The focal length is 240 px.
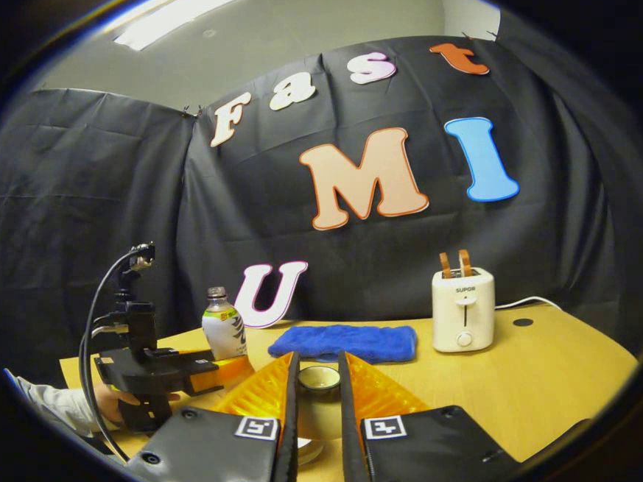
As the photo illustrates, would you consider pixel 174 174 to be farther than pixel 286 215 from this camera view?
Yes

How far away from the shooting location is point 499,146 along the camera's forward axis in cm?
51.9

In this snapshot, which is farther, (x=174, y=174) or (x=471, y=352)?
(x=174, y=174)

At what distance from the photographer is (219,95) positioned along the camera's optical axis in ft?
4.544

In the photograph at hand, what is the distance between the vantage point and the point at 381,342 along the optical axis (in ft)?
1.462

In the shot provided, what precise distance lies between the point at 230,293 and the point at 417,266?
762 millimetres

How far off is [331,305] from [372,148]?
2.005 ft

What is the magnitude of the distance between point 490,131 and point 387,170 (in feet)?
1.284

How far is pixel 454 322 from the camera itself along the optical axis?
1.205ft

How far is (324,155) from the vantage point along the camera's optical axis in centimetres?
78.7

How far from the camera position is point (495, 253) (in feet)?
1.729

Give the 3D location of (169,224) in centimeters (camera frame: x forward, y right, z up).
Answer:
(106.9, -79.4, 11.0)

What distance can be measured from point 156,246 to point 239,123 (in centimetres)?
83.3

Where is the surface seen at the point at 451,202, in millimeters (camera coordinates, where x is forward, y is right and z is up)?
(599, 366, 127)

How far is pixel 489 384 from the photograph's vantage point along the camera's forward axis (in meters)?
0.230

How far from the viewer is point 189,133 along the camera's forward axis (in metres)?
1.319

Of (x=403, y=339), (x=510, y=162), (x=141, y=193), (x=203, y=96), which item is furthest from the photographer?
(x=203, y=96)
